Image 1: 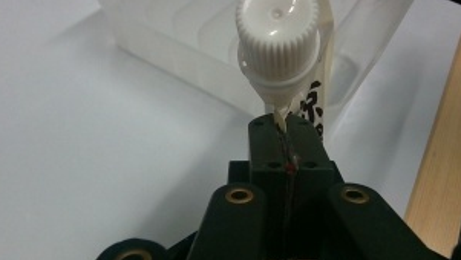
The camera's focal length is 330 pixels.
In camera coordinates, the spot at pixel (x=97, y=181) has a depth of 23.3 centimetres.
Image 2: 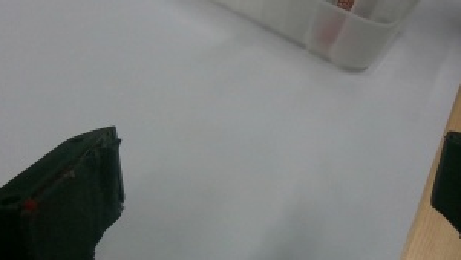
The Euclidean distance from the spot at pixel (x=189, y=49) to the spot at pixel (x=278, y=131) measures 10.6 centimetres.
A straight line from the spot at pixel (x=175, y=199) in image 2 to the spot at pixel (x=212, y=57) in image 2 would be 13.3 centimetres long.
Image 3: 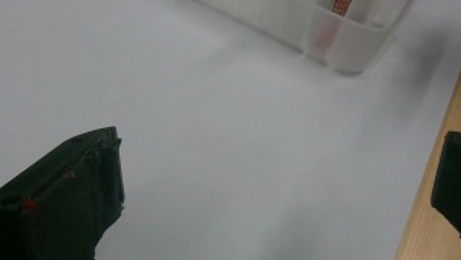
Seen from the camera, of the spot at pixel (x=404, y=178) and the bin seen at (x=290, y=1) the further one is the bin seen at (x=290, y=1).
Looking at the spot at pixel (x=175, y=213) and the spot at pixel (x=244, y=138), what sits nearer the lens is the spot at pixel (x=175, y=213).
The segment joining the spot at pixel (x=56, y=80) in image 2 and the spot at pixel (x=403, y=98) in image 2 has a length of 26.8 centimetres.
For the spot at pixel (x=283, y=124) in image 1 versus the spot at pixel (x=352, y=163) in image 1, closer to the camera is the spot at pixel (x=283, y=124) in image 1.
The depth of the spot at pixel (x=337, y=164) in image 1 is 25.2 centimetres.
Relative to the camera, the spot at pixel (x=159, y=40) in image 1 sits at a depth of 26.3 centimetres.
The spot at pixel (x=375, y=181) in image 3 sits 21.6 centimetres from the camera.
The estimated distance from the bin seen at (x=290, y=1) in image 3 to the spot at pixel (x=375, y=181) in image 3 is 16.0 centimetres.
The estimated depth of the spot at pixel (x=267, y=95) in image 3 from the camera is 26.1 centimetres.
